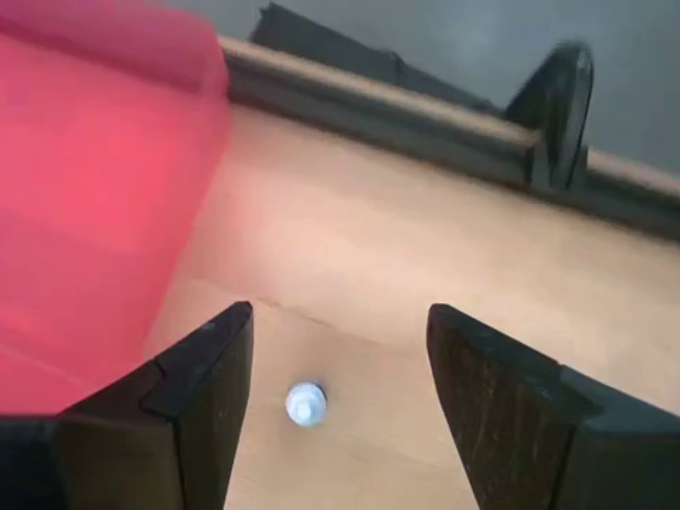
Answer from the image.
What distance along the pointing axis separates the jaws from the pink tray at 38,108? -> 193 millimeters
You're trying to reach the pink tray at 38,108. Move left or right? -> left
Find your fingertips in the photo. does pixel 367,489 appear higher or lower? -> lower
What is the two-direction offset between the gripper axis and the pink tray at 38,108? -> left: 168 millimeters, then up: 43 millimeters
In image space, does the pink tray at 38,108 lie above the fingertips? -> yes
